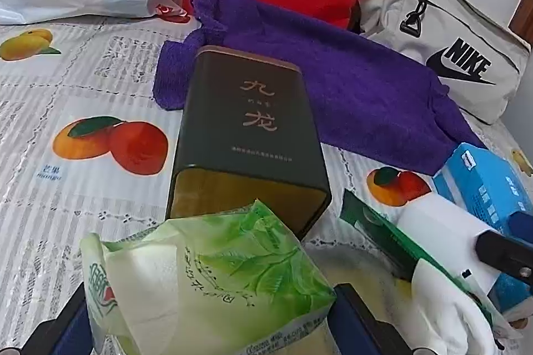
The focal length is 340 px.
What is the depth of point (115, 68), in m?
0.291
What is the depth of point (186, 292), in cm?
9.9
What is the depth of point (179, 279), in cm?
10.2
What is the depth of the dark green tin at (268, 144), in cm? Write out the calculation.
Actual size ≈ 7.6 cm
Opposite edges: (179, 130), (322, 153)
Size in the image = √((322 − 179)² + (153 − 130)²) = 145 px
Depth = focal length × actual size ÷ size in the image = 340 × 7.6 ÷ 145 = 17.8 cm
